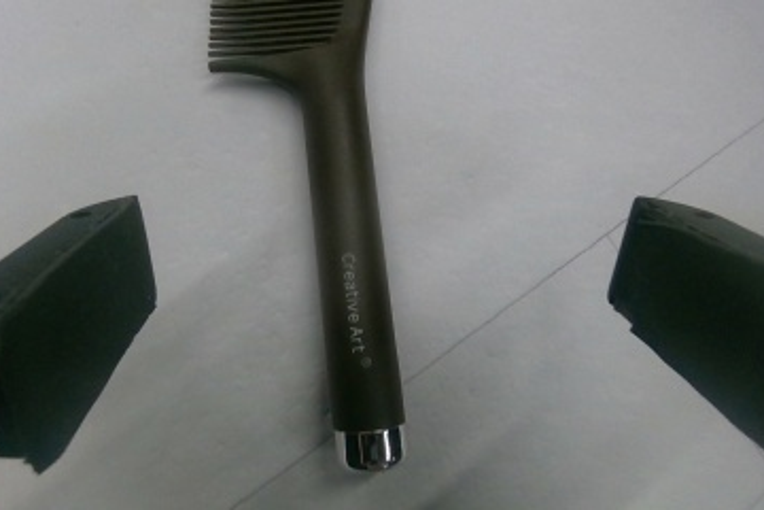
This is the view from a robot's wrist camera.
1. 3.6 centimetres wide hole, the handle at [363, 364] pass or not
Yes
